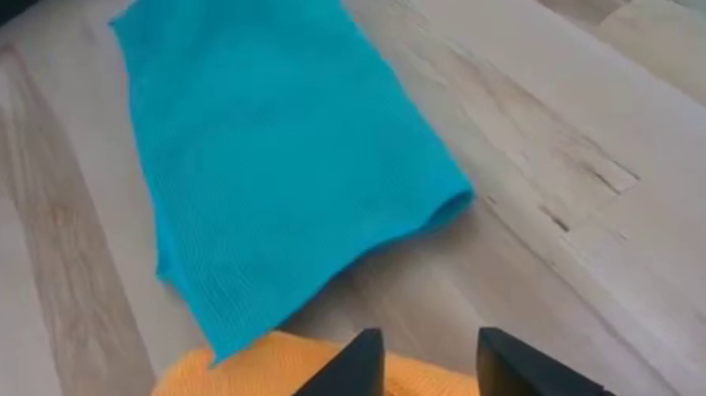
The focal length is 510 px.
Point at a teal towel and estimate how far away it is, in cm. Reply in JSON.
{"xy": [300, 168], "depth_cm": 25.3}
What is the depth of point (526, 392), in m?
0.07
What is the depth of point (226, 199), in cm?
25.7
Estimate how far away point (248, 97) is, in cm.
28.6
